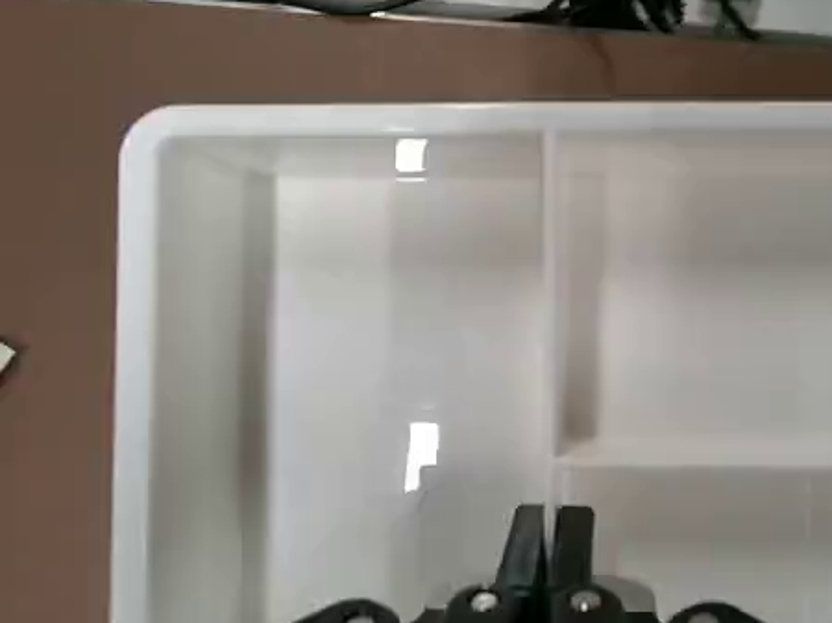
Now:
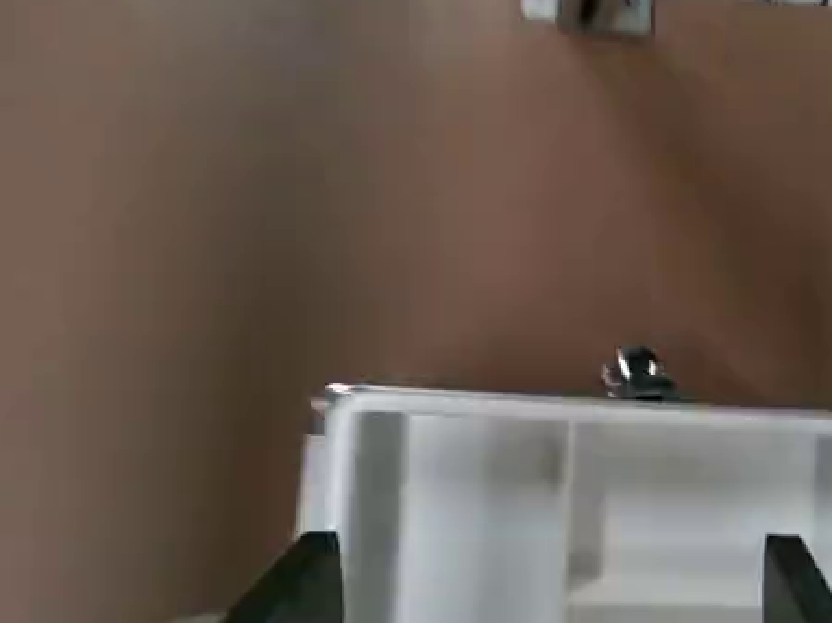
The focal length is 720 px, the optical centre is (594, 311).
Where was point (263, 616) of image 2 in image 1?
on the gripper
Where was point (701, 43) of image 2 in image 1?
out of view
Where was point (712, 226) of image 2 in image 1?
out of view
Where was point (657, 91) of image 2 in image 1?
out of view
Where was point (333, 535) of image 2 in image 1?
on the gripper
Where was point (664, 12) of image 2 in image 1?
out of view
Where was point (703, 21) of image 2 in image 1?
out of view
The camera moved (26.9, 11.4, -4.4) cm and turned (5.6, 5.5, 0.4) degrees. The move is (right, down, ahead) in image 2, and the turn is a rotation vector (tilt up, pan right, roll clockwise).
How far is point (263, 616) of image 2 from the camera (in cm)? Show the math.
Same point in image 1: it moves with the camera, so can't triangulate
Estimated depth ≈ 10.8 cm
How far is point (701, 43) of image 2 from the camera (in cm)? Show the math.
Same point in image 1: out of view, so can't triangulate
Estimated depth ≈ 46.0 cm
